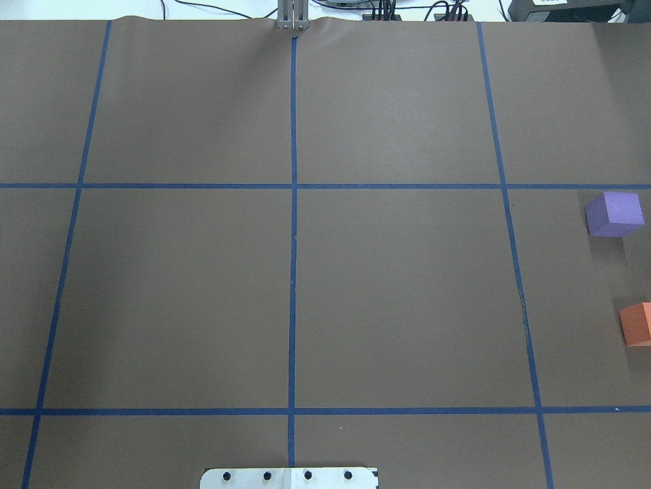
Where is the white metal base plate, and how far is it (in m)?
(293, 478), 0.705 m
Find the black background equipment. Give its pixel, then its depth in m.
(635, 11), 1.147 m
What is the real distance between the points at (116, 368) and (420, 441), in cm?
50.6
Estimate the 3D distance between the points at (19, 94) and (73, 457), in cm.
71.9
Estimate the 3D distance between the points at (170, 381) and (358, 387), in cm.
30.7
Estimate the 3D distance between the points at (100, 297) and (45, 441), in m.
0.24
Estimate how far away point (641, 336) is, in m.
0.76
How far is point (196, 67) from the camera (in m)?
0.99
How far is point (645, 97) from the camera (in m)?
0.98
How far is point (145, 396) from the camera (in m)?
0.76
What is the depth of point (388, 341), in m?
0.80
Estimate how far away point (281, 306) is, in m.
0.82
